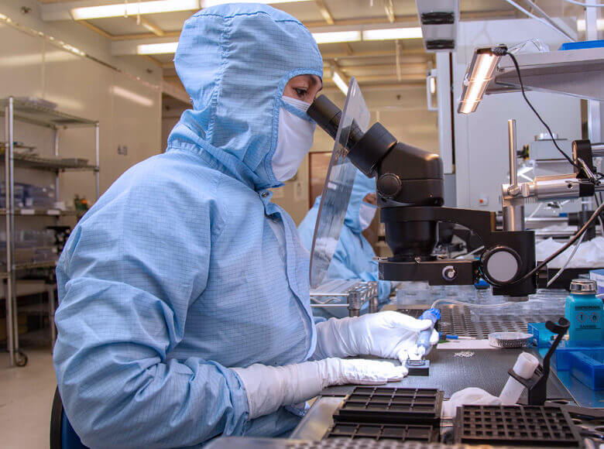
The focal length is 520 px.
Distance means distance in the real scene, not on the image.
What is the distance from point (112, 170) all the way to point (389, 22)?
387cm

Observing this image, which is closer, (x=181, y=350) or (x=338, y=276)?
(x=181, y=350)

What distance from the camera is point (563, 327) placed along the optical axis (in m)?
0.83

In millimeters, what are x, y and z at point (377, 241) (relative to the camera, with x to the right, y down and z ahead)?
(1057, 244, 7293)

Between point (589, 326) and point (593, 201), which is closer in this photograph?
point (589, 326)

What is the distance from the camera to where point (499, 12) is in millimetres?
5906

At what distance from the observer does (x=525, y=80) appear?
3.76 feet

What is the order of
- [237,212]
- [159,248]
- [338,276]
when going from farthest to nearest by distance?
[338,276], [237,212], [159,248]

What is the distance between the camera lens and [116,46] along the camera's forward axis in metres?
6.72

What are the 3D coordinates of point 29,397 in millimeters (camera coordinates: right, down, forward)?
(-1815, 1154, 3475)

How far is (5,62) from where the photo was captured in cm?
506

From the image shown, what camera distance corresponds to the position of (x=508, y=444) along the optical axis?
0.61m

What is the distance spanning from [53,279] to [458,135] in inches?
158

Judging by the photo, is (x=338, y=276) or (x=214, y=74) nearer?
(x=214, y=74)

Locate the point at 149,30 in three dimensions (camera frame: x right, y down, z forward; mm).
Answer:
(-1916, -2430, 6527)

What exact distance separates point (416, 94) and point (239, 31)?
8047 mm

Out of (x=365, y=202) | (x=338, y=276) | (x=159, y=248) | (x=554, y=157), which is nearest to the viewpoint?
(x=159, y=248)

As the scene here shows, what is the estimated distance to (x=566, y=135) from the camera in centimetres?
294

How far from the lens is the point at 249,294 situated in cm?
104

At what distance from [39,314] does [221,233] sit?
485 cm

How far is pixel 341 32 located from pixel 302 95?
464 cm

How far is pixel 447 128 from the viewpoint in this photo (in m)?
3.20

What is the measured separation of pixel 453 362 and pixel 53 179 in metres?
5.56
